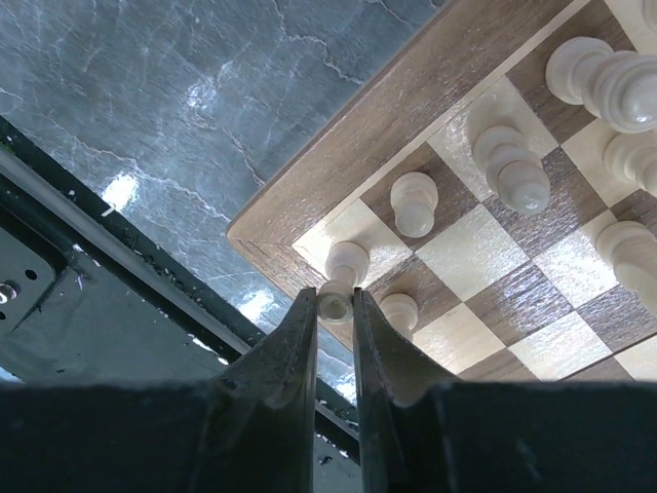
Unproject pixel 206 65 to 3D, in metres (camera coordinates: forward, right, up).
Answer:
(0.169, -0.046, 0.069)

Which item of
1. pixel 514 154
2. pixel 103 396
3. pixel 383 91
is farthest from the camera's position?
pixel 383 91

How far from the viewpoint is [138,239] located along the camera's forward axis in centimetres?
23.5

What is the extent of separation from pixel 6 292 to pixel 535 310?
0.25 m

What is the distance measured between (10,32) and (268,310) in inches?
6.17

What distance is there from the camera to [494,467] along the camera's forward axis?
30 mm

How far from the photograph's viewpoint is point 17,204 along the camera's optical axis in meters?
0.21

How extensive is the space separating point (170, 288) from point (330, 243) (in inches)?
4.55

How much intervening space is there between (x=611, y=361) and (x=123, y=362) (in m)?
0.24

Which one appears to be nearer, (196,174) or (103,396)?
(103,396)

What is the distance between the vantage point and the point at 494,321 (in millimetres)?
176

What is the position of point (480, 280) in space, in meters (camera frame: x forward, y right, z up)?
(0.168, 0.059, -0.013)

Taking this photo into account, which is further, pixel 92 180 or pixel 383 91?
pixel 92 180

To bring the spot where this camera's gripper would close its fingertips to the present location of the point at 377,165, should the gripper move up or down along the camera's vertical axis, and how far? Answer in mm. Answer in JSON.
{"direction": "up", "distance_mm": 46}

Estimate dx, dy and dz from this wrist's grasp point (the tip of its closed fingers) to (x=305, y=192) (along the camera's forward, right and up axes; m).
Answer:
(0.013, -0.011, 0.038)

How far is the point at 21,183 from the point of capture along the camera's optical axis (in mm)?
217

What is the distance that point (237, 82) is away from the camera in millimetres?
171

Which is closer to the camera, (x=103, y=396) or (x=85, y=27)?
(x=103, y=396)

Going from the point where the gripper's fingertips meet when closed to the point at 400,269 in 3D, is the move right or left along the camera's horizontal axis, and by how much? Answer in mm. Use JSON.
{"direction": "right", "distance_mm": 26}

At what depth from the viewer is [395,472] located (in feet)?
0.18

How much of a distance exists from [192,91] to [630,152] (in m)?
0.15

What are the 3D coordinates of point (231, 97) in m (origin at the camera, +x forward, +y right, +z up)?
(0.174, -0.038, 0.058)

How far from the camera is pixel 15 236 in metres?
0.21

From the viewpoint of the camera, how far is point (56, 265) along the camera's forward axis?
0.728 feet

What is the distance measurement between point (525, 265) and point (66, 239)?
0.693ft

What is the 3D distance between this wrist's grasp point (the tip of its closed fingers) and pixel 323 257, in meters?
0.03

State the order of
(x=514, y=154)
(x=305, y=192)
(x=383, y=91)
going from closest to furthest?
(x=514, y=154) → (x=383, y=91) → (x=305, y=192)
